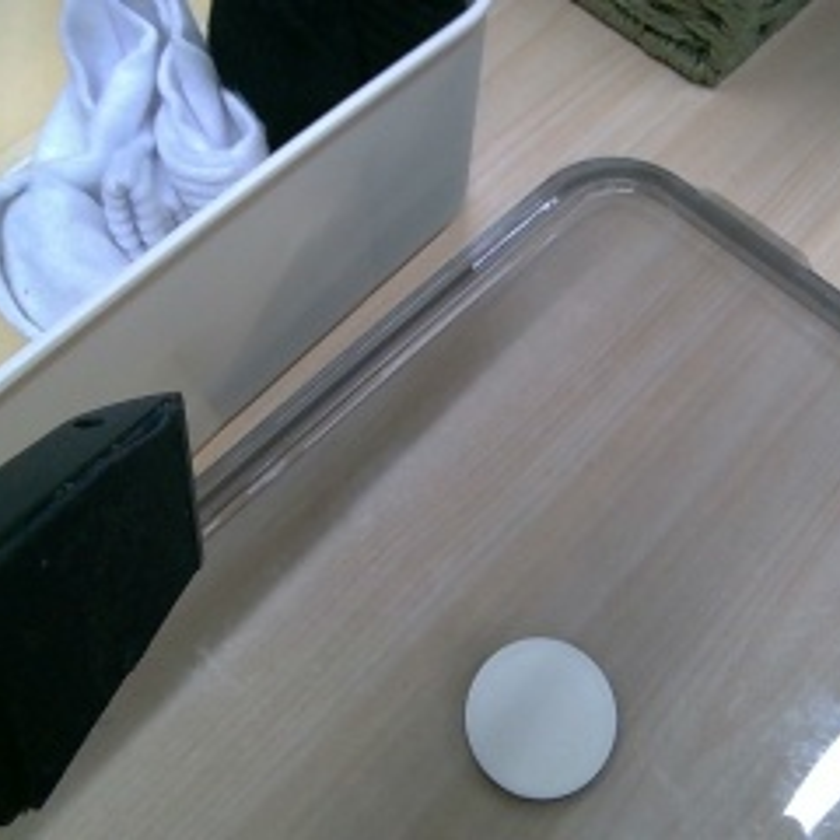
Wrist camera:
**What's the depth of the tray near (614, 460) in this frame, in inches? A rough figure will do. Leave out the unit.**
8

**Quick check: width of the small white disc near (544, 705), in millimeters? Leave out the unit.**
34

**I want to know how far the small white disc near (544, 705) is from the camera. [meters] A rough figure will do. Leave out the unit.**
0.18

